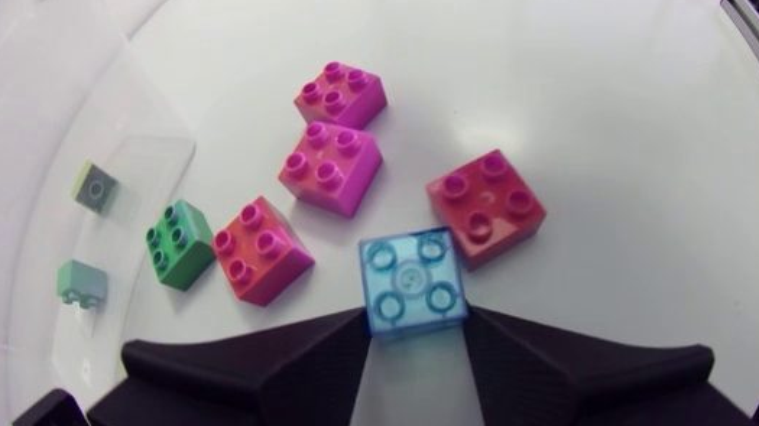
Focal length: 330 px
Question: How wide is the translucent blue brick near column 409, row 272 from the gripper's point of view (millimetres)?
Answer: 32 mm.

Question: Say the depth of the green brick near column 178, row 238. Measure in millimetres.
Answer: 125 mm.

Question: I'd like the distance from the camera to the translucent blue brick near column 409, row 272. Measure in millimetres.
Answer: 110 mm.

